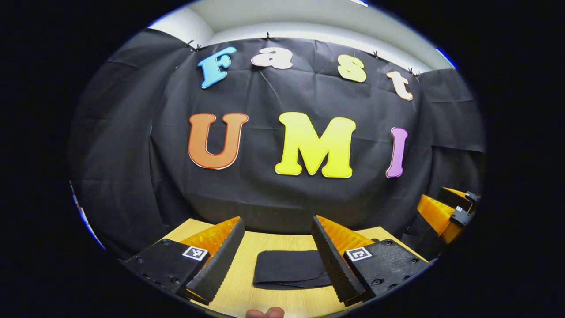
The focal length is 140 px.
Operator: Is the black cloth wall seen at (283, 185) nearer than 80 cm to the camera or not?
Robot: yes
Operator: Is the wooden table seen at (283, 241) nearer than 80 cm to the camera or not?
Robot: yes
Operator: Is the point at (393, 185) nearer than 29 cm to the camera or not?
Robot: no
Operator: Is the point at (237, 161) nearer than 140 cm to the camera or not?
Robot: yes
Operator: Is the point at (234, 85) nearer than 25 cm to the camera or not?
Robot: no
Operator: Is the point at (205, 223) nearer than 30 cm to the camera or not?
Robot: no
